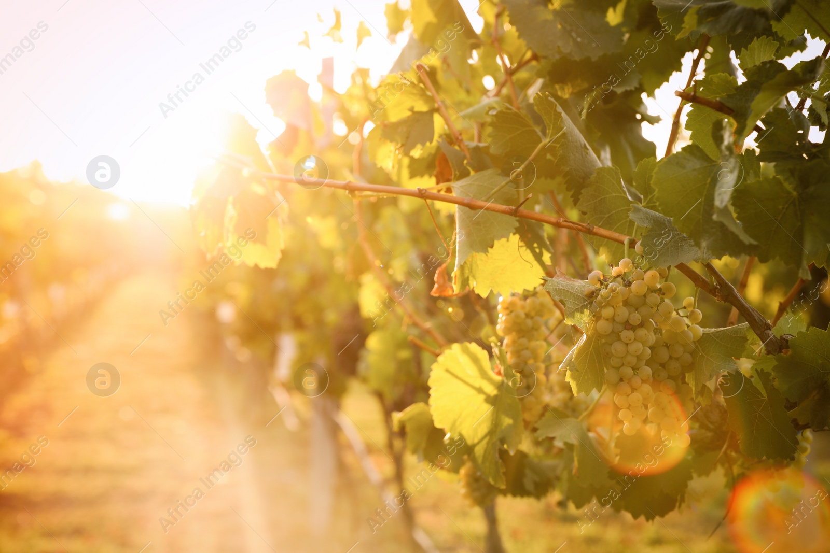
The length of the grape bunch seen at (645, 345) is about 146 millimeters.
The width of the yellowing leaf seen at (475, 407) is 81 millimeters.
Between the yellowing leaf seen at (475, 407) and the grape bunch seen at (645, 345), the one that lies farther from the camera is the yellowing leaf.
